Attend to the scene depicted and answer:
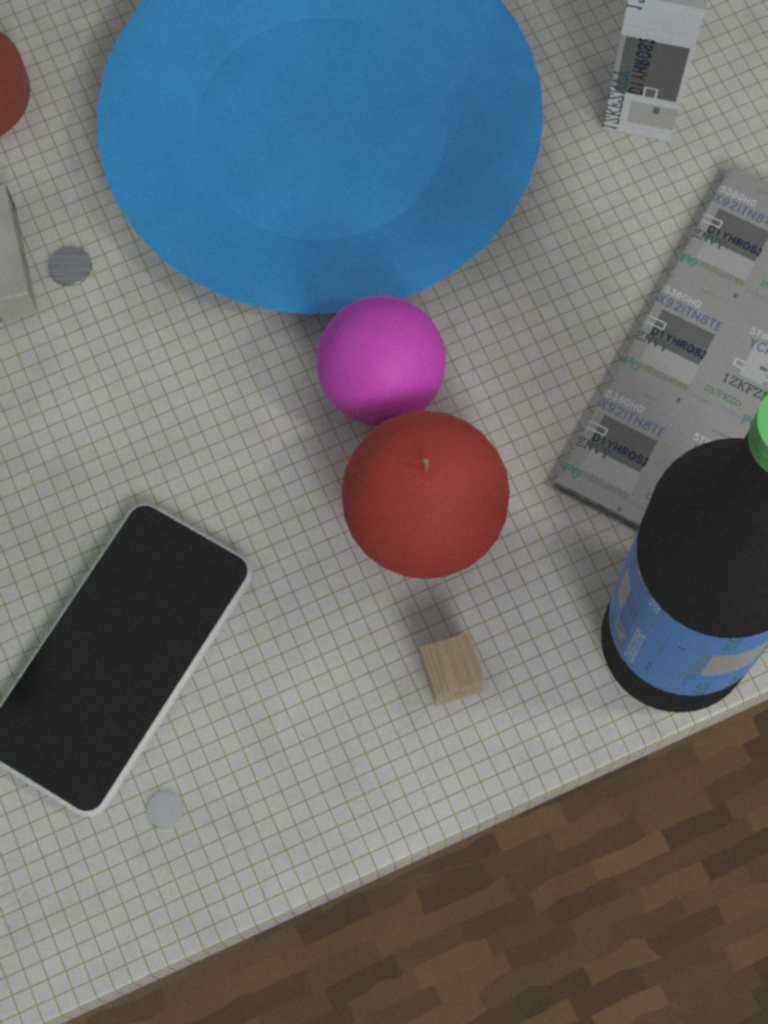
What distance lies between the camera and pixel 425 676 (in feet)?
2.89

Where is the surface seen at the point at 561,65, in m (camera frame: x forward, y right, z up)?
(0.991, 0.101, 0.253)

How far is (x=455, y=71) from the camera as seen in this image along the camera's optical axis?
38.65 inches

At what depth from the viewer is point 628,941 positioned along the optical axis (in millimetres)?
1661

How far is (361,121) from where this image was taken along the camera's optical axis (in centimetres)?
97.7

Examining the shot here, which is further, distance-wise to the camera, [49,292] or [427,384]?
[49,292]

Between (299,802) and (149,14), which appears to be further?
(149,14)

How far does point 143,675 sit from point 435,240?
0.919ft

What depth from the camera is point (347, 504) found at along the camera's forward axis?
0.85 meters

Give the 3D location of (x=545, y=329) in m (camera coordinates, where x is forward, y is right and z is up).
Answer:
(0.939, 0.087, 0.098)

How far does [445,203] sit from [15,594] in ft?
1.02

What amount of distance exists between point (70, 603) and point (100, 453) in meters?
0.09

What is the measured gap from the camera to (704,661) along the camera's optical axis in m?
0.77

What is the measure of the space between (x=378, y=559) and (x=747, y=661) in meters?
0.18

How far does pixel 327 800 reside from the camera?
2.827 ft

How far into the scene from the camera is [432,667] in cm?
85.6

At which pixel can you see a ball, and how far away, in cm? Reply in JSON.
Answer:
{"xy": [380, 360], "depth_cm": 86.6}

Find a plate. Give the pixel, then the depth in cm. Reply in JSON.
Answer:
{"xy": [319, 141], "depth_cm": 97.3}

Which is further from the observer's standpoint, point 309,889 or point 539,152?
point 539,152
